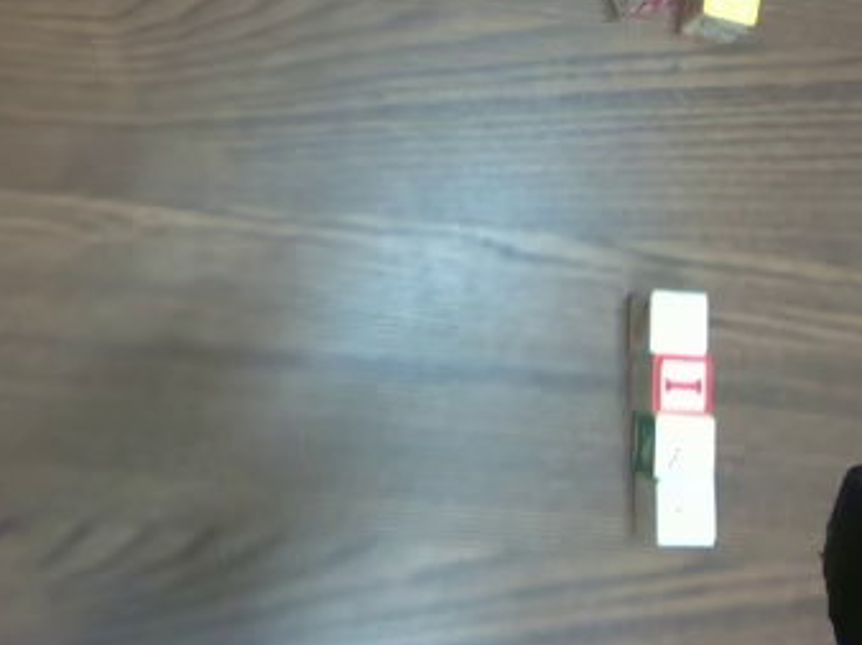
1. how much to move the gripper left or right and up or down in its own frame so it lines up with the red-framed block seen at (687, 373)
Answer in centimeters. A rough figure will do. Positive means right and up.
(+15, -18)
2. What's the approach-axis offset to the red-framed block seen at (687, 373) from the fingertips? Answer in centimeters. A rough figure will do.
27
